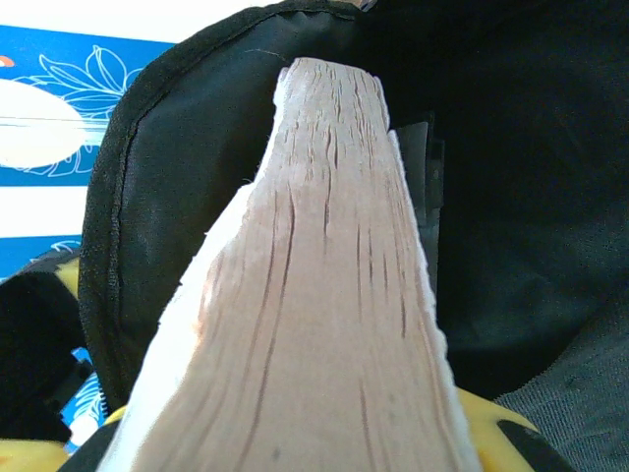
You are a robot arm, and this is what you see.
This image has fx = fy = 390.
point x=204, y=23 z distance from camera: 630 millimetres.
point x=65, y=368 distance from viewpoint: 177 millimetres.
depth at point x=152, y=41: 656 millimetres.
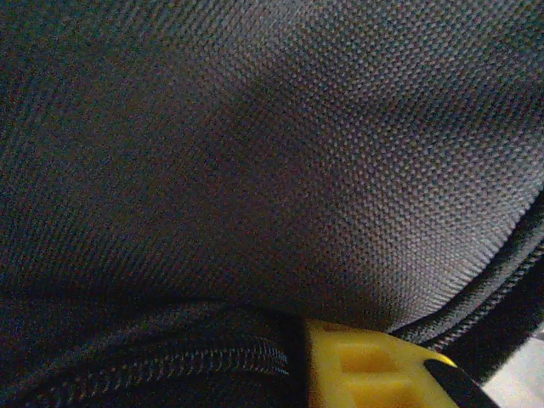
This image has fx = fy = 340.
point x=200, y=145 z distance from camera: 65 millimetres.
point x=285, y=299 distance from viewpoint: 76 millimetres.
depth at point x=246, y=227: 70 millimetres.
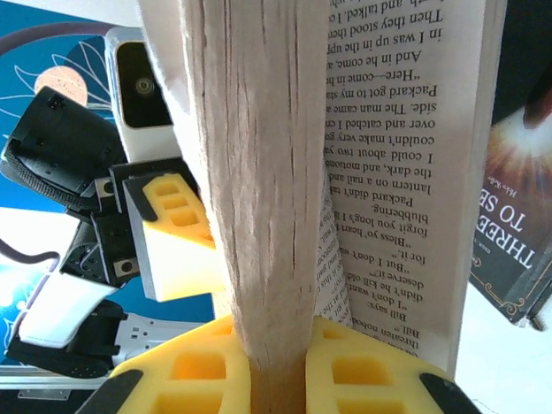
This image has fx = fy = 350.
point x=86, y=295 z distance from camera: 347 millimetres.
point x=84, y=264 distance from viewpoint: 297 millimetres.
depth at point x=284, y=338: 70 millimetres.
